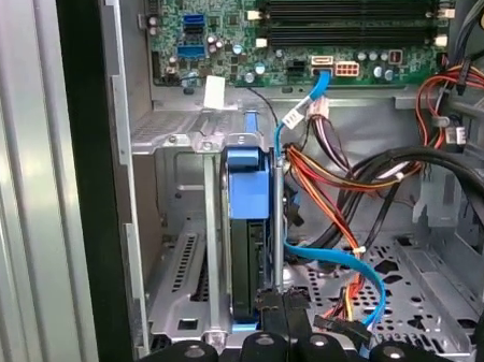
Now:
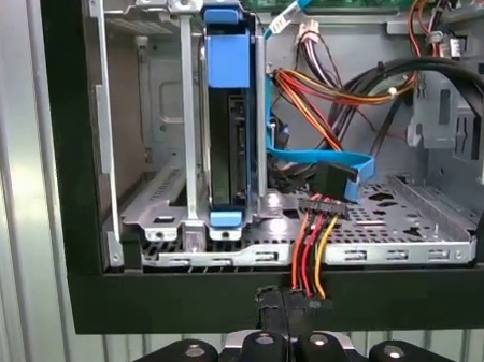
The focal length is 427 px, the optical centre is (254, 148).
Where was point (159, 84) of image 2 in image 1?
[174, 154]
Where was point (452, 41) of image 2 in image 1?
[458, 129]
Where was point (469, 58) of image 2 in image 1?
[474, 149]
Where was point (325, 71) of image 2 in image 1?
[334, 150]
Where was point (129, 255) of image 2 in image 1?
out of view
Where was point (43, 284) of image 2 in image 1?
[65, 333]
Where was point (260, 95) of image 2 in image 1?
[277, 216]
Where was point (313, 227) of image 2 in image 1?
hidden
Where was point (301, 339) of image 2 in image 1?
on the gripper
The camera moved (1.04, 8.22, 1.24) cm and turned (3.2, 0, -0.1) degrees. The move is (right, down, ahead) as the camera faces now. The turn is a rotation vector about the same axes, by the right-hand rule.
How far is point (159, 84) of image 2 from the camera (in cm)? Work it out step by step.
Same point in image 1: (174, 154)
Lens distortion: small
Corrected for the turn = (174, 154) rotated by (-3.2, 0, 0.1) degrees = (174, 178)
Disparity in y = 178 − 84 = 94 px
Pixels from centre = 178 − 148 = 30 px
Depth = (focal length × move down − pixels from centre × move ahead) / disparity = (427 × 8.22 − 30 × 1.24) / 94 = (3509.94 − 37.2) / 94 = 3472.74 / 94 = 36.9 cm
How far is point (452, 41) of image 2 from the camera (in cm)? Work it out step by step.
Same point in image 1: (458, 129)
Lens distortion: small
Corrected for the turn = (458, 129) rotated by (-3.2, 0, 0.1) degrees = (458, 153)
Disparity in y = 153 − 41 = 112 px
Pixels from centre = 153 − 148 = 5 px
Depth = (focal length × move down − pixels from centre × move ahead) / disparity = (427 × 8.22 − 5 × 1.24) / 112 = (3509.94 − 6.2) / 112 = 3503.74 / 112 = 31.3 cm
